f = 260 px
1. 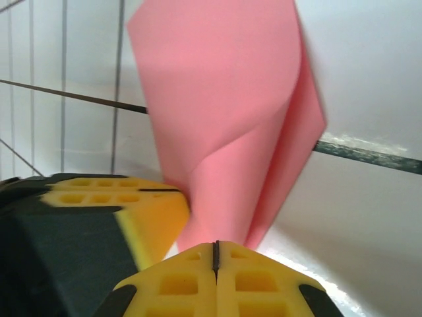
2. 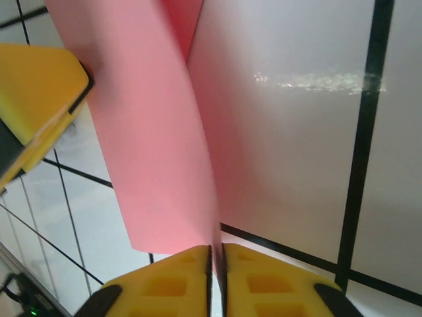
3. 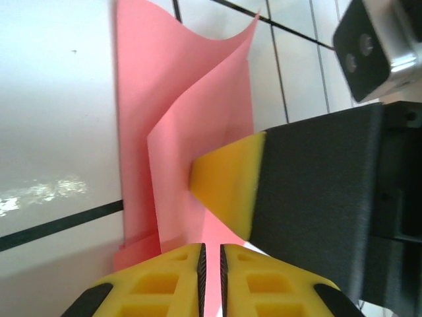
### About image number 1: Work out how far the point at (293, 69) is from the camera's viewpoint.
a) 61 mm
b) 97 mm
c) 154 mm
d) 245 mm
b

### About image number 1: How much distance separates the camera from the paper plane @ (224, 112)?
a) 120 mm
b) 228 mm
a

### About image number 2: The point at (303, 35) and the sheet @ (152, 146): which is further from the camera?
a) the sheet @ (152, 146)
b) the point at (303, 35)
a

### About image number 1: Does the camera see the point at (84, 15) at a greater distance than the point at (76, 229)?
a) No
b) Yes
b

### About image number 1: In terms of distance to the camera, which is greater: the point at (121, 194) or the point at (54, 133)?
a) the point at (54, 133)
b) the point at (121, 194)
a

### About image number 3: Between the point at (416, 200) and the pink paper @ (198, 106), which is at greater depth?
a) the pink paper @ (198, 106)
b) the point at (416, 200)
a

